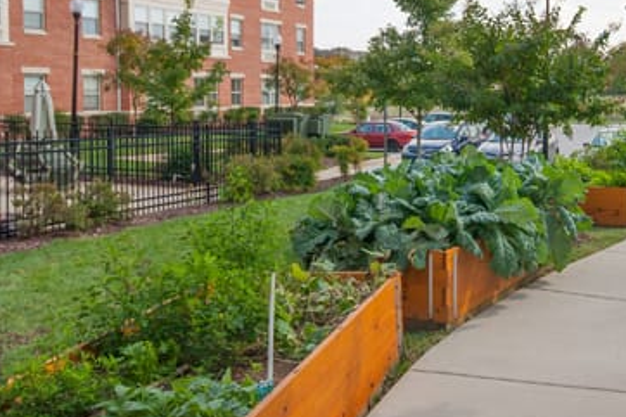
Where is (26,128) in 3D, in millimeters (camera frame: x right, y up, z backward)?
(-8617, 2587, -26216)

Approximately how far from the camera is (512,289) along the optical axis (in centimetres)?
740

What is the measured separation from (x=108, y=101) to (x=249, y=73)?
31.6ft

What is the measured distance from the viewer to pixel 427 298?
20.3 ft

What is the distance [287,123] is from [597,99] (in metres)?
13.4

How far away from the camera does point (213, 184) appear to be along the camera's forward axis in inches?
616

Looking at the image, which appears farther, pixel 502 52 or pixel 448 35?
pixel 448 35

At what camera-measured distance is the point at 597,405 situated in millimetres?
4575

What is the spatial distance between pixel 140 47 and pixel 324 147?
9428 millimetres

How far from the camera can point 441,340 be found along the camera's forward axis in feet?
19.5

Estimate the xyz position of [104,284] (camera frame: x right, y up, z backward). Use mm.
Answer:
(-1071, -376, -4568)

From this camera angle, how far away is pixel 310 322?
190 inches

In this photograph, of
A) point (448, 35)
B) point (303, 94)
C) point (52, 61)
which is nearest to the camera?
point (448, 35)

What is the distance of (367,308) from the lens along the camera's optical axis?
480 cm

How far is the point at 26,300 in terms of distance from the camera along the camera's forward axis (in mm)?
7764

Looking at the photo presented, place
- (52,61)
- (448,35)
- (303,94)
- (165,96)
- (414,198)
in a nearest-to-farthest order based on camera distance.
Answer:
(414,198)
(448,35)
(165,96)
(52,61)
(303,94)

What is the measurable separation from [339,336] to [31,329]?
3.39 m

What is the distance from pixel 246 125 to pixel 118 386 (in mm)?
13623

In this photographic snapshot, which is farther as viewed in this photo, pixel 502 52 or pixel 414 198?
pixel 502 52

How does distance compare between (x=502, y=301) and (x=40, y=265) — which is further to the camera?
(x=40, y=265)

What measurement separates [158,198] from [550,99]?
6.87m

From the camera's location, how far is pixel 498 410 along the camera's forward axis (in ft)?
15.0

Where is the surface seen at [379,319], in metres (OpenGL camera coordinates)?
(0.43, -0.67, -5.06)
